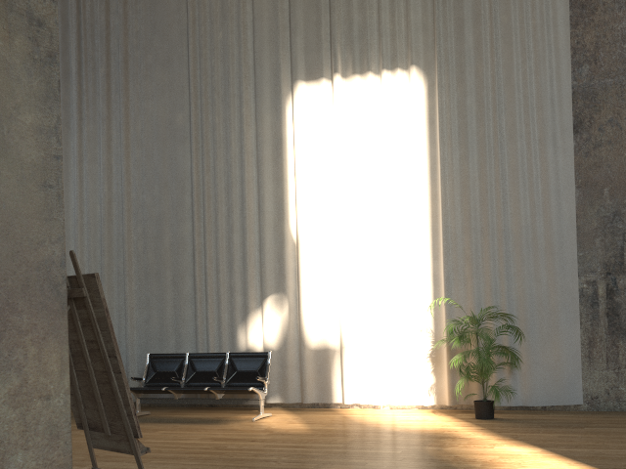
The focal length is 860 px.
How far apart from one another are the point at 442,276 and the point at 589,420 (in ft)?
8.37

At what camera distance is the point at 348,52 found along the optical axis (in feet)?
38.4

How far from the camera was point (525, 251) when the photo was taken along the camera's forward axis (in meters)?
10.7

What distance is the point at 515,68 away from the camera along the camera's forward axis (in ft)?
35.8

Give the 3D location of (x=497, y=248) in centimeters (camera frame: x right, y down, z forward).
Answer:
(230, 19, 1080)

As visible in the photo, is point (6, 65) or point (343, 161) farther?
point (343, 161)

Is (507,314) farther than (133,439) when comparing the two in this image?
Yes

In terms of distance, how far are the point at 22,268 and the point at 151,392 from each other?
7.32 metres

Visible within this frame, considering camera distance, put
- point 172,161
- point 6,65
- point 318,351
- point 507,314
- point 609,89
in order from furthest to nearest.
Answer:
point 172,161
point 318,351
point 609,89
point 507,314
point 6,65

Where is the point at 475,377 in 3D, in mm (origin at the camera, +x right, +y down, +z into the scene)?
(1881, 1656, 9850)

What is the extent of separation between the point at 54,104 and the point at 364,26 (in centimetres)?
775

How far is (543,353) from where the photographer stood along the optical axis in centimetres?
1052

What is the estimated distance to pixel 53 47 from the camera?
4445mm

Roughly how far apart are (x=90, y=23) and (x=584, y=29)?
23.0 feet

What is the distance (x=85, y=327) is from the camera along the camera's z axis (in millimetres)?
4811

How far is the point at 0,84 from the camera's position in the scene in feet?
13.2

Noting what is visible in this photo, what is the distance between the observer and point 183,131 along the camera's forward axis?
12435 mm

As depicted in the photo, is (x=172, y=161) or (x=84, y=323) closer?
(x=84, y=323)

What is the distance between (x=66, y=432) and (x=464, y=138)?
7809 mm

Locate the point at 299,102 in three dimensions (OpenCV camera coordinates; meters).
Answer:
(-0.18, -1.77, 11.82)

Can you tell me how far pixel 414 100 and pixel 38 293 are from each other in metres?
7.86

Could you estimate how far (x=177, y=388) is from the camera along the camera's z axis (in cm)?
1061

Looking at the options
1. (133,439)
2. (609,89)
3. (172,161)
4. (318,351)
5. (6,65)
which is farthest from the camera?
(172,161)
